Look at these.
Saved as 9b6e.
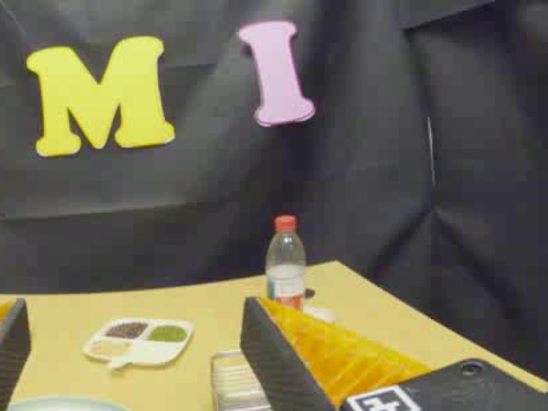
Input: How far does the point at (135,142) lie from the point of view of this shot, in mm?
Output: 1002 mm from the camera.
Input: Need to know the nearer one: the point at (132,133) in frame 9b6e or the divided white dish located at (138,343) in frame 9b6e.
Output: The divided white dish located at (138,343) in frame 9b6e is nearer.
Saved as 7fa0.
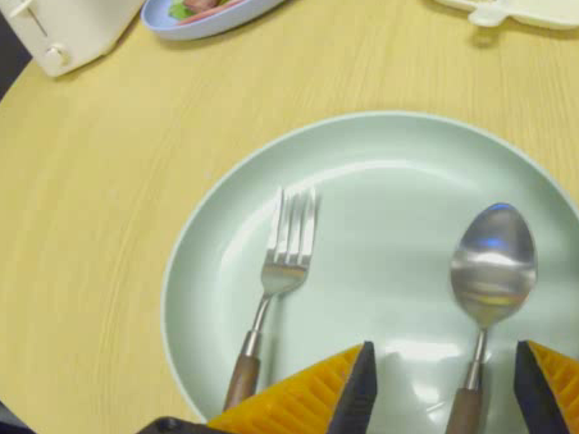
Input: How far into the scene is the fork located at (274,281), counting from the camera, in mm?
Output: The fork located at (274,281) sits about 202 mm away.
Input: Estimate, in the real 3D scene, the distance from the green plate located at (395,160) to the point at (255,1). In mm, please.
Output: ~220 mm
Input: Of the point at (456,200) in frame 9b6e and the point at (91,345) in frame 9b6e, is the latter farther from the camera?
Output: no
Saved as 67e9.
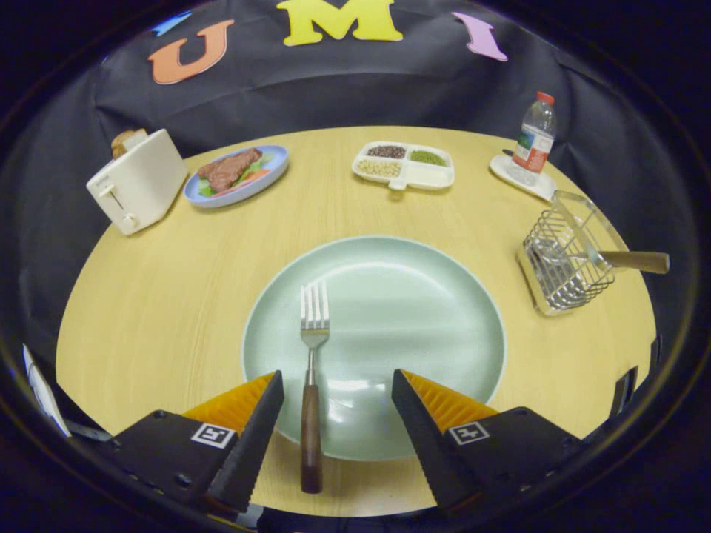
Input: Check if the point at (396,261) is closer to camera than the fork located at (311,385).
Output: no
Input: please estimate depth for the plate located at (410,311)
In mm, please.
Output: The depth is 190 mm.
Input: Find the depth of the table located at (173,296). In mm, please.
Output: The table located at (173,296) sits about 211 mm away.
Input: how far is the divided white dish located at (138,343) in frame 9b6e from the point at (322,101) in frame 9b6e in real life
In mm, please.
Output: 831 mm
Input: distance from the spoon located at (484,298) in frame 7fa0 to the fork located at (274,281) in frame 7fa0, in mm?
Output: Roughly 99 mm in a straight line.
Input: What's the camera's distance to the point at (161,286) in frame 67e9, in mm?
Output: The camera is 219 mm from the point at (161,286) in frame 67e9.
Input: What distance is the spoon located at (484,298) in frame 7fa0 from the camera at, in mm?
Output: Roughly 157 mm from the viewpoint.
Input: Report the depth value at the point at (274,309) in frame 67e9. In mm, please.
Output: Close to 182 mm.
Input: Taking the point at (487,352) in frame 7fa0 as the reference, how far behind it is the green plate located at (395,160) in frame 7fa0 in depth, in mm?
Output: 53 mm.
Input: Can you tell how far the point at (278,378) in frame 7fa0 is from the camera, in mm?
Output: That's 185 mm.
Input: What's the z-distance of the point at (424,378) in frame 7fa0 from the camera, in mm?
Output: It's roughly 162 mm from the lens.
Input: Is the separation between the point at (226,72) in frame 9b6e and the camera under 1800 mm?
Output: yes
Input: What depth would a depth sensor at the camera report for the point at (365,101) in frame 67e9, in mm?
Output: Close to 562 mm.
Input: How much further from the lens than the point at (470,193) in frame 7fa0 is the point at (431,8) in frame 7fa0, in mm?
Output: The gap is 91 mm.
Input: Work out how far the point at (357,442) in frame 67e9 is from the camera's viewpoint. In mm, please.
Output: Its depth is about 119 mm.
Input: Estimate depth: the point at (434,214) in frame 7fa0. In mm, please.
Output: The camera is 190 mm from the point at (434,214) in frame 7fa0.
